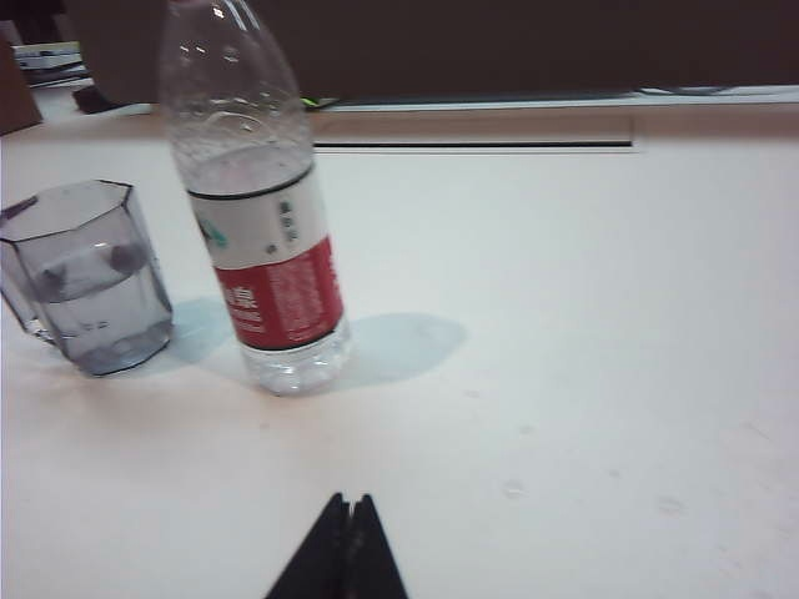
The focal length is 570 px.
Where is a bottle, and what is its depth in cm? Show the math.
Position in the image: (231, 105)
Edges: (192, 208), (316, 173)
Apparent size = sqrt((316 - 192)**2 + (208 - 173)**2) = 129 px
Real size ~ 6.0 cm
Depth = focal length * real size / apparent size = 570 * 6.0 / 129 = 26.5 cm
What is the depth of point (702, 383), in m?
0.301
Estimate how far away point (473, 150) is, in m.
0.620
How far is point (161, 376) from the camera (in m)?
0.358
